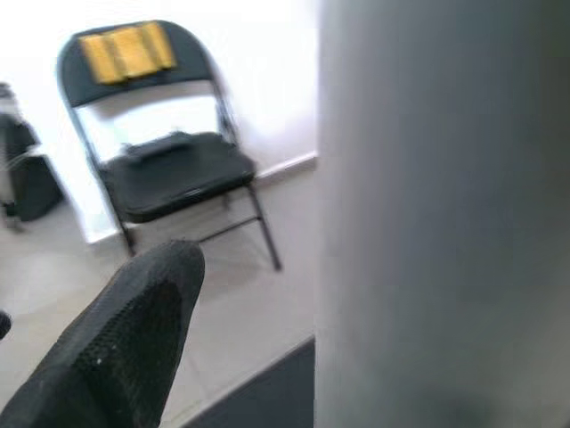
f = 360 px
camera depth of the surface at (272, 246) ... 114.3cm
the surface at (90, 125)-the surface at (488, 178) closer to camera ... the surface at (488, 178)
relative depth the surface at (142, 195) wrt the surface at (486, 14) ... 81.2cm
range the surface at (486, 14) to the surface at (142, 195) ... 89.0cm
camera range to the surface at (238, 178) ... 89.9cm
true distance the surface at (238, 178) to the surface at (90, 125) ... 50.0cm
